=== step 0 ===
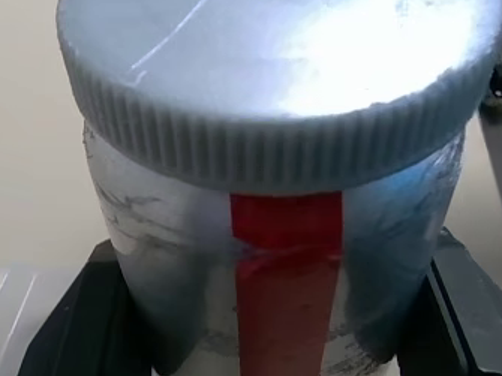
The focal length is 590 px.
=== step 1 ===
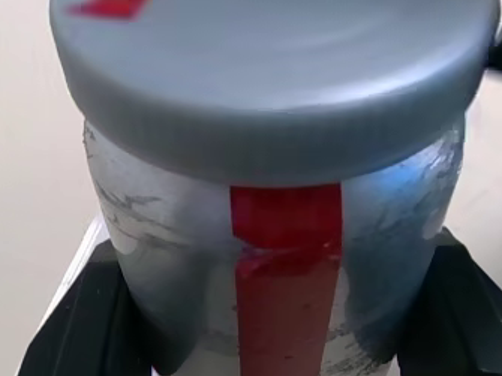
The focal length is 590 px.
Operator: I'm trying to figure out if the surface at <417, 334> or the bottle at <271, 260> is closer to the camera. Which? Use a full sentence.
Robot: From the camera's viewpoint, the closer of the surface at <417, 334> and the bottle at <271, 260> is the bottle at <271, 260>.
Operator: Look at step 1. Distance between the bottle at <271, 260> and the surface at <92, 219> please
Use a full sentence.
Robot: The straight-line distance between the bottle at <271, 260> and the surface at <92, 219> is 0.257 meters.
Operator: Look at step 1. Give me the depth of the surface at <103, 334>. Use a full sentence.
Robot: The range from the camera to the surface at <103, 334> is 0.095 meters.
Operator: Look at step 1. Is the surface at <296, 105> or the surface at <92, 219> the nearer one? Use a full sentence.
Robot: Weighing the surface at <296, 105> against the surface at <92, 219> for camera distance, the nearer is the surface at <296, 105>.
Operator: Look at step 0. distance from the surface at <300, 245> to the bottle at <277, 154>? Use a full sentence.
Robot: The bottle at <277, 154> lies at a distance from the surface at <300, 245> of about 0.014 meters.
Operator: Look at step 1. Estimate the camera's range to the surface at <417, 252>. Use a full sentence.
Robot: The distance between the lens and the surface at <417, 252> is 0.091 meters.
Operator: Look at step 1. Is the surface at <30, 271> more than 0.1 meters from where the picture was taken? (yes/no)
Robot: yes
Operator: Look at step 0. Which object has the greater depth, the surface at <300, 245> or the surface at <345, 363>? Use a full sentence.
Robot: Seen from the camera, of the surface at <300, 245> and the surface at <345, 363> the further one is the surface at <345, 363>.
